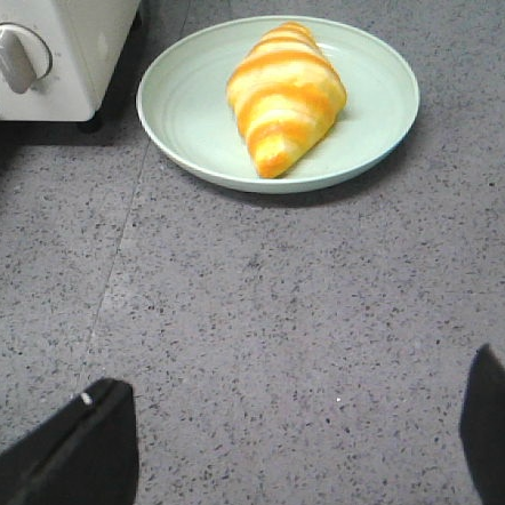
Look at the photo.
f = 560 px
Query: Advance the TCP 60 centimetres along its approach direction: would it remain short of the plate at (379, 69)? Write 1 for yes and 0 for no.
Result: 0
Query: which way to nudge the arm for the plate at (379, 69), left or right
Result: right
